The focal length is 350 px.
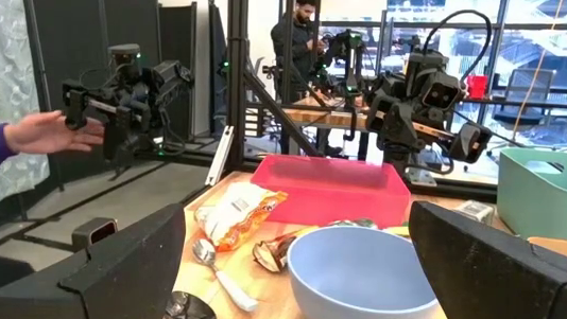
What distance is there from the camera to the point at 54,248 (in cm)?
195.7

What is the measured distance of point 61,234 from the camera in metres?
2.116

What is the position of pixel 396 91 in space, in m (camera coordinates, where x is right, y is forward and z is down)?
(0.213, 0.660, -0.128)

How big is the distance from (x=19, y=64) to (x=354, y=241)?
254.7cm

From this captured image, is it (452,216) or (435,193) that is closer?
(452,216)

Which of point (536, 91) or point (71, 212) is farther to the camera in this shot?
point (536, 91)

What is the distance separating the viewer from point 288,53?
2.201 meters

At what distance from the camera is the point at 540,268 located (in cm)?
6.8

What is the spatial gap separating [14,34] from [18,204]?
1.091m

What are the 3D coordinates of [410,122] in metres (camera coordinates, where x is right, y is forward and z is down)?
(0.188, 0.518, -0.055)

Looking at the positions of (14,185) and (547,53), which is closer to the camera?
(14,185)

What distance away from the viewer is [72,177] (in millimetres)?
2848

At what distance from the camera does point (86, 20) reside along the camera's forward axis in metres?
2.557

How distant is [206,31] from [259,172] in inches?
147.36

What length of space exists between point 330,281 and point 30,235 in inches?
93.29

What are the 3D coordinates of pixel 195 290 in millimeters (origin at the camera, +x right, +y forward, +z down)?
(-99, 388, 149)

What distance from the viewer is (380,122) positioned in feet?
1.862

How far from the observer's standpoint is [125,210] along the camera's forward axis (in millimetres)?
2497

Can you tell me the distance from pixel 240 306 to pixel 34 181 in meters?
2.622

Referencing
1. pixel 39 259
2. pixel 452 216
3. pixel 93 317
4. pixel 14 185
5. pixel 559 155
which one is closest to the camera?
pixel 93 317

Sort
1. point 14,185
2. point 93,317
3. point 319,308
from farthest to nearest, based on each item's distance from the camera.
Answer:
point 14,185 > point 319,308 > point 93,317

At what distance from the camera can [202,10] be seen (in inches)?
150.12

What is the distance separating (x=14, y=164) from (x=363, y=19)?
3.821m
